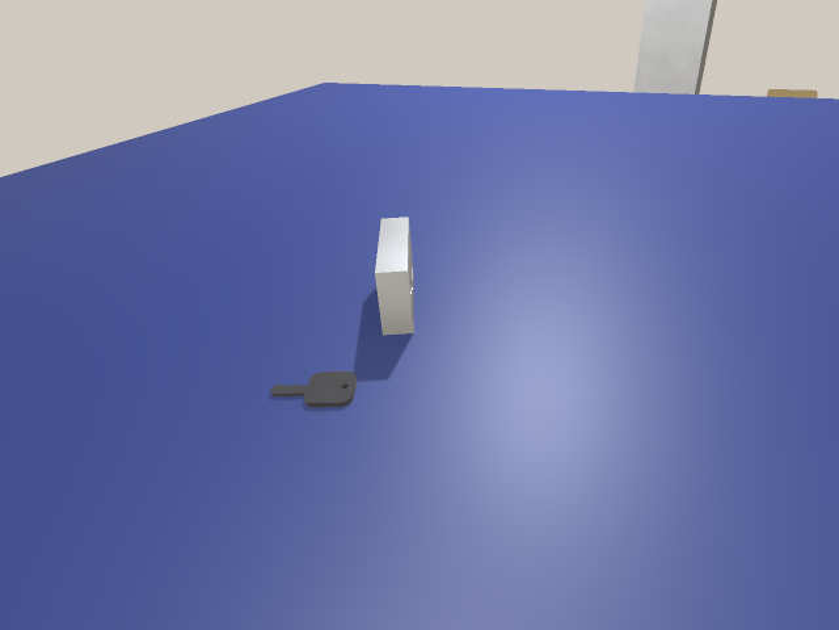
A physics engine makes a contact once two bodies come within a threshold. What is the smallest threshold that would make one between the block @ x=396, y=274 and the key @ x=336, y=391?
1.7 inches
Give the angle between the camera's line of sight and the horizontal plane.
32 degrees
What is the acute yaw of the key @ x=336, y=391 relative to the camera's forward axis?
85 degrees
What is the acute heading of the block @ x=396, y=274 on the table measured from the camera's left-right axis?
89 degrees
